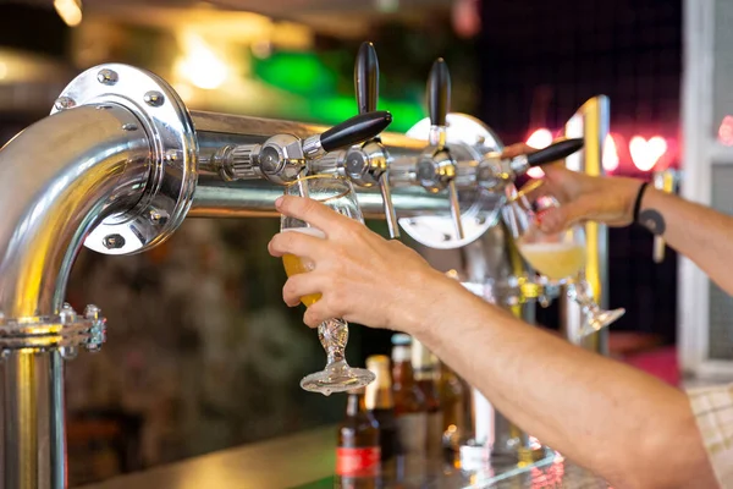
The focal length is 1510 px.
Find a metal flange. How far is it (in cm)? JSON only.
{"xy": [164, 154], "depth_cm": 127.0}
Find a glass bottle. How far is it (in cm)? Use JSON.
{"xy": [408, 400], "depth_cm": 182.2}
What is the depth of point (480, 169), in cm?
159.3
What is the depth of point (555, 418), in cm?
121.8
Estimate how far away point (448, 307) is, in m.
1.24
